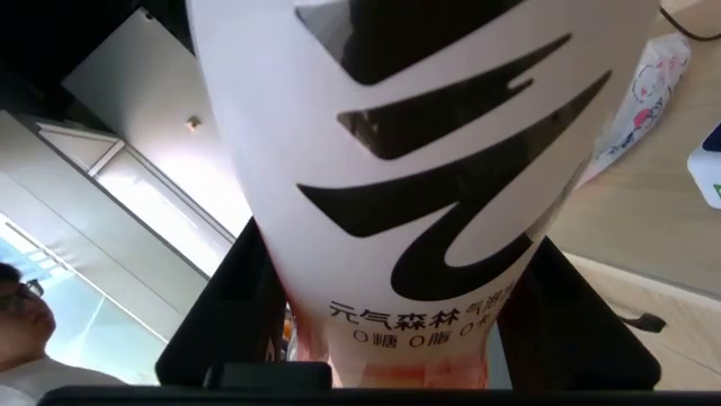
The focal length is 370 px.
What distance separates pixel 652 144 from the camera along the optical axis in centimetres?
42.5

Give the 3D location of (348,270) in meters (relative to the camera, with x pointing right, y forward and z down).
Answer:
(-0.002, 0.068, 0.012)

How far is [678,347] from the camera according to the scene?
0.436 meters

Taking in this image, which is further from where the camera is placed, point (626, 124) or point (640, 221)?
point (626, 124)

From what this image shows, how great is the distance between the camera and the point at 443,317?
0.248 feet

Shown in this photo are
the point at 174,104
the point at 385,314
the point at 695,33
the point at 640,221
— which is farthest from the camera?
the point at 174,104

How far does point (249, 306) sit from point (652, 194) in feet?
1.425

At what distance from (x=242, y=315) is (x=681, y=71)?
0.577 m

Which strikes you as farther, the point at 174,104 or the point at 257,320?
the point at 174,104

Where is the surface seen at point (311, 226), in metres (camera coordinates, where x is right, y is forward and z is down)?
(-0.008, 0.063, 0.004)

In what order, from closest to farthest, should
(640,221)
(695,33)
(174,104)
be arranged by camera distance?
1. (640,221)
2. (695,33)
3. (174,104)

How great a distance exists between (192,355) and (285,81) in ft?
0.174

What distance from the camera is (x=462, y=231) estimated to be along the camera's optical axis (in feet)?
0.199

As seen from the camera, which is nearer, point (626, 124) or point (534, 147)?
point (534, 147)

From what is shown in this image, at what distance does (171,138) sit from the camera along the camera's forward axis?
3270 millimetres

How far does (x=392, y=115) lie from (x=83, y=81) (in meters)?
3.969

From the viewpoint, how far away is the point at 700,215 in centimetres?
32.0

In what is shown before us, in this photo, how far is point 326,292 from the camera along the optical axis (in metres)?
0.074

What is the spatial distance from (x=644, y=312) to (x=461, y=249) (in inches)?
18.87

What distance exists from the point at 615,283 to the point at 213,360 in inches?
18.46

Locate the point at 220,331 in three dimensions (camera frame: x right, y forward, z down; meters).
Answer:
(-0.028, 0.073, 0.025)

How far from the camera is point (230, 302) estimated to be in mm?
79

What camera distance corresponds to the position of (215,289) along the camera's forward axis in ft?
0.270
